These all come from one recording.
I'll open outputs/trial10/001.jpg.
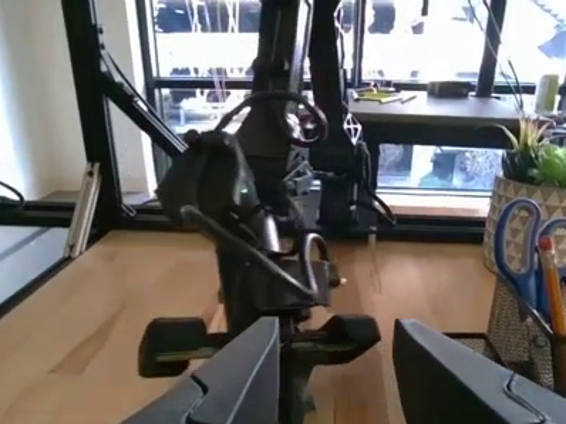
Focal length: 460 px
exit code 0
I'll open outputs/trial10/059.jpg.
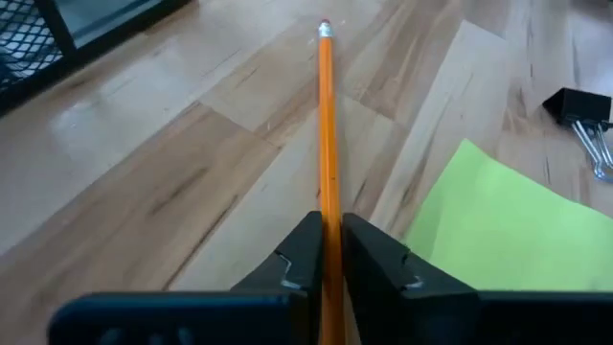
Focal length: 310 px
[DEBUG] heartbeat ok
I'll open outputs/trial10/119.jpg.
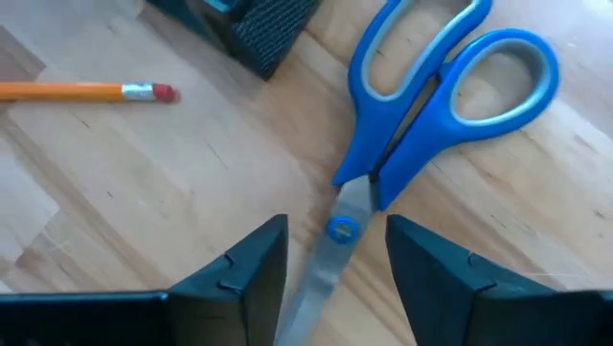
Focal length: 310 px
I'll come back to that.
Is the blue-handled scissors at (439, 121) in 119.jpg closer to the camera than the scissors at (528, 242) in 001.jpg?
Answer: Yes
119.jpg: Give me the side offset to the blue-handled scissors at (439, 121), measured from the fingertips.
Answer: Right 1.5 inches
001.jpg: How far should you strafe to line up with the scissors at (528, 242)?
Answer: Right 6.8 inches
